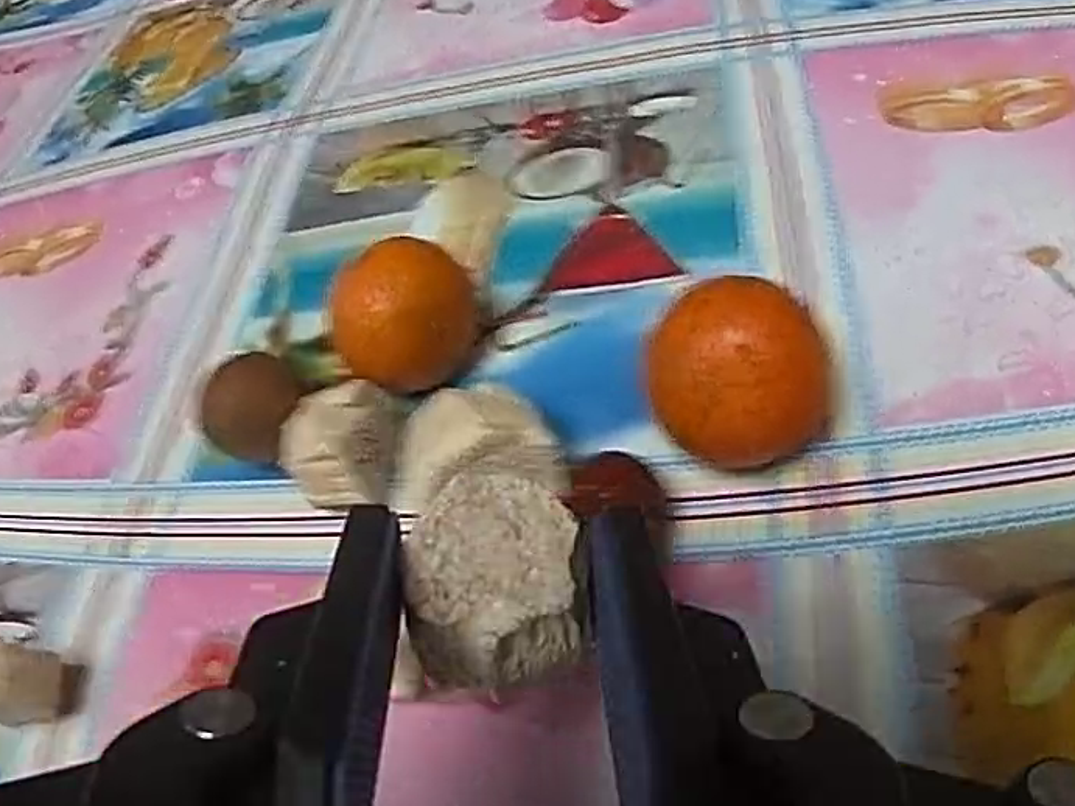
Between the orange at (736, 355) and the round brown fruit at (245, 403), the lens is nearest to the orange.
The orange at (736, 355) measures 3.1 centimetres across.
